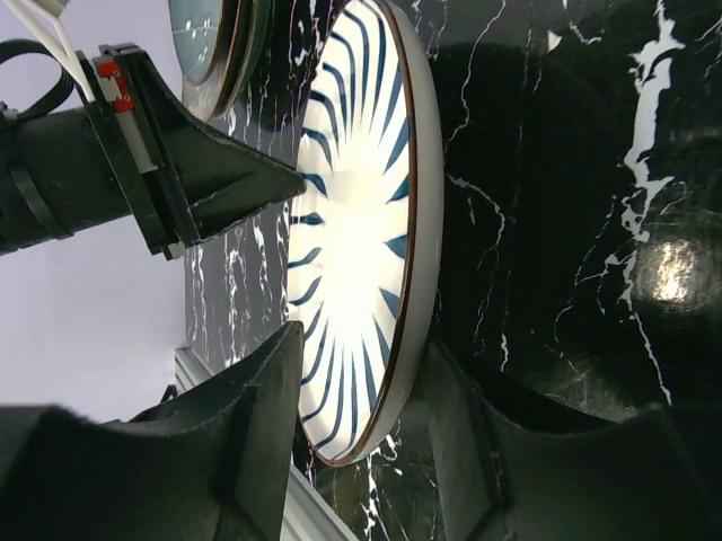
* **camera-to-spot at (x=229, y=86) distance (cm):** 35.1
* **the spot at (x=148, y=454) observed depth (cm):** 4.6
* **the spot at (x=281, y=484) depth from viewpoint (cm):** 11.1
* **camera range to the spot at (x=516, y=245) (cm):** 16.3
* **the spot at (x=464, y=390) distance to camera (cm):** 8.7
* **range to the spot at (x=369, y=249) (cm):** 22.4
